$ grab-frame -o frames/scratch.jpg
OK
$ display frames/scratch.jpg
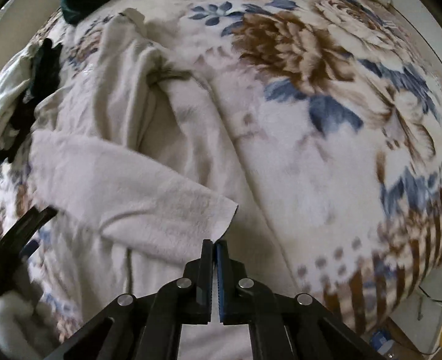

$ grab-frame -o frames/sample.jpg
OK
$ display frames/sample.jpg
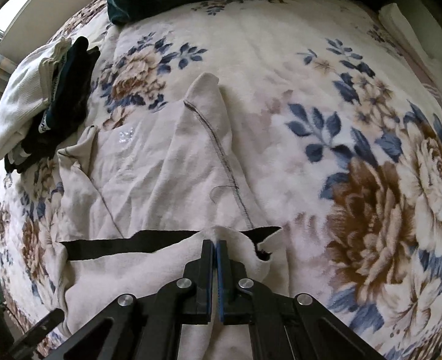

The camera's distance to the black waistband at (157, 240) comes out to 6.5in.
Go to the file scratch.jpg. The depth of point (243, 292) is 2.7in.
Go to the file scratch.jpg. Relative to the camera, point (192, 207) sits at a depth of 5.3in.
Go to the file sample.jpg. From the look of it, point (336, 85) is 7.4in from the camera.
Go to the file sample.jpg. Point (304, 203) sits 6.7in from the camera.
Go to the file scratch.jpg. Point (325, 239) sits 6.2in from the camera.
